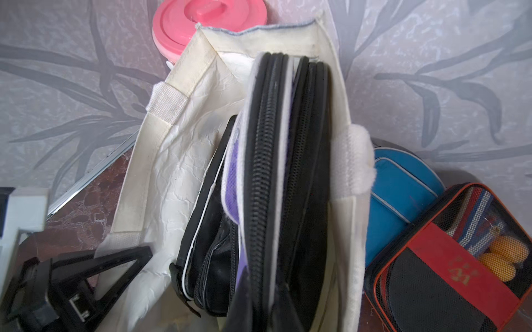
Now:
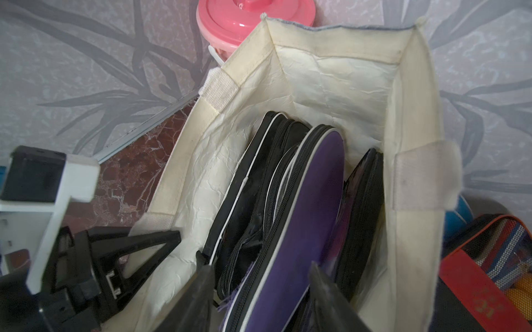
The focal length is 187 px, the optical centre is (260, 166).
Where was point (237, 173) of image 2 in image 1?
[205, 180]
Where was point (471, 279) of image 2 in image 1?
[444, 250]
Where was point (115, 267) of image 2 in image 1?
[81, 291]
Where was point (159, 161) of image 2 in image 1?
hidden
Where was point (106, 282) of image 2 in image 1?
[71, 306]
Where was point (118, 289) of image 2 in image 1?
[86, 311]
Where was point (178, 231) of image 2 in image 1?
[148, 247]
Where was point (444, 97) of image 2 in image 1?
[399, 78]
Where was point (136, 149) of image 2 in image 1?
[115, 171]
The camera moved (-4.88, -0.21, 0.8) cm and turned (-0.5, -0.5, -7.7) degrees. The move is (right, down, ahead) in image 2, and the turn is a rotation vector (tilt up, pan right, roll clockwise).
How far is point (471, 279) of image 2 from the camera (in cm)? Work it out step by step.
Same point in image 1: (444, 250)
Lens distortion: small, but non-square pixels can throw off triangulation
Depth by eye ~ 28.5 cm
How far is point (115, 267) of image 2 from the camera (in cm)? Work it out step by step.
Same point in image 1: (81, 291)
Lens distortion: small, but non-square pixels can throw off triangulation
Depth by eye ~ 16.8 cm
